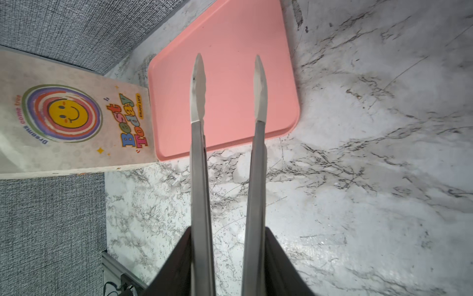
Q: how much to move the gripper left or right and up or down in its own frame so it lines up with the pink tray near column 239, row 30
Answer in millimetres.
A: Right: 22 millimeters; up: 123 millimeters.
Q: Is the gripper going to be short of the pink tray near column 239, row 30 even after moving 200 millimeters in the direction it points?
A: Yep.
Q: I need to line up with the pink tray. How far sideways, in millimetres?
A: Right: 22 millimeters.
